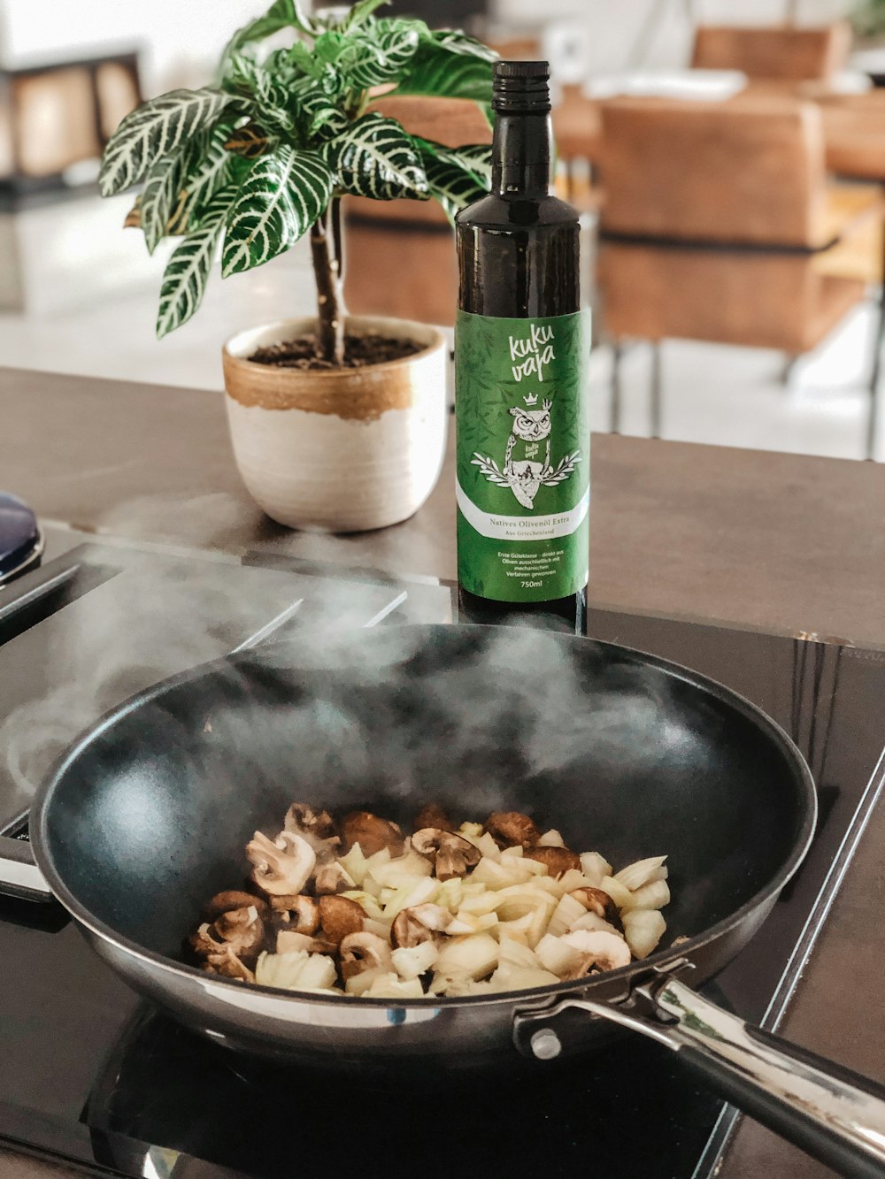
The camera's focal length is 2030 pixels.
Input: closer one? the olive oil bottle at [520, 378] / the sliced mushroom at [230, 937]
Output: Depth-wise, of the olive oil bottle at [520, 378] and the sliced mushroom at [230, 937], the nearer is the sliced mushroom.
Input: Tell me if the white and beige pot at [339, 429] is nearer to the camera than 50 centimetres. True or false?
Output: False.
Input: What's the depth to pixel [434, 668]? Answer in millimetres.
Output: Relative to the camera, pixel [434, 668] sits at a depth of 919 millimetres.
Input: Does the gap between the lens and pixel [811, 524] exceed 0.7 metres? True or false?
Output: True.
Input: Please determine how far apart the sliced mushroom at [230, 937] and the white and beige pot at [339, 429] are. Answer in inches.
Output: Straight-line distance, the sliced mushroom at [230, 937] to the white and beige pot at [339, 429]: 17.3 inches.
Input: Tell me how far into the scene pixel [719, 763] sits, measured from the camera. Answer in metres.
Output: The z-distance from the camera to pixel [719, 763] is 0.846 metres.
